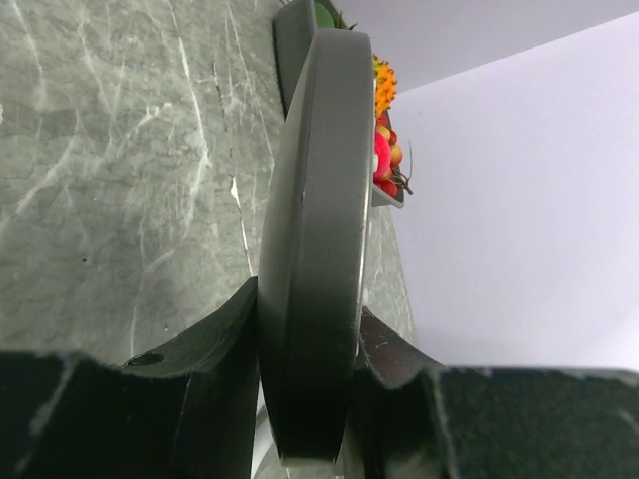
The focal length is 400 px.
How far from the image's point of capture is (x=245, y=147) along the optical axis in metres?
0.364

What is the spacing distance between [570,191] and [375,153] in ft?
1.569

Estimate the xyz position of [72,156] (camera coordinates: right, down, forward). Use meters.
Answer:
(-0.128, -0.043, 0.203)

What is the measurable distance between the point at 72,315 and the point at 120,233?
0.053 meters

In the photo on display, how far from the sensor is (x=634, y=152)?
0.752m

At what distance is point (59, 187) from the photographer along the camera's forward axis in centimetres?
19.3

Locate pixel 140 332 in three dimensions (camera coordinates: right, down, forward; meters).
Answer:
(-0.099, 0.052, 0.218)

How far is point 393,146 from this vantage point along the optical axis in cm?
66.1

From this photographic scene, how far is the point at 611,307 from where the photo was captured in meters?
0.762

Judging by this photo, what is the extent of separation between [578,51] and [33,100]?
3.095 feet

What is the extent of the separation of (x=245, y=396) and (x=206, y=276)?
0.194 meters

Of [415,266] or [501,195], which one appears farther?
[415,266]

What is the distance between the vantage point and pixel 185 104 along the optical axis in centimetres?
29.7

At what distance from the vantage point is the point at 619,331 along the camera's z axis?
2.484 ft

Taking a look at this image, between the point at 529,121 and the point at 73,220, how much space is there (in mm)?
873

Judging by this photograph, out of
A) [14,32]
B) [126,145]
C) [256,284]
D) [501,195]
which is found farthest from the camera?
[501,195]

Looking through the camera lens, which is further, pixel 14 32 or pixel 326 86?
pixel 14 32

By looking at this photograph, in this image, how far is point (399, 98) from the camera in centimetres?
92.7

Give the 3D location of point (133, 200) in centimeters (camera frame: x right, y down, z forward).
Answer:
(-11.0, -2.3, 23.4)

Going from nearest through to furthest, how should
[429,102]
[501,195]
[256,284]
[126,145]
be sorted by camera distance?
1. [256,284]
2. [126,145]
3. [501,195]
4. [429,102]

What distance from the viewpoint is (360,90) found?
0.258 feet

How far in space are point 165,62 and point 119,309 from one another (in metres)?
0.183

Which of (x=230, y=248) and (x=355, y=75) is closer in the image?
(x=355, y=75)
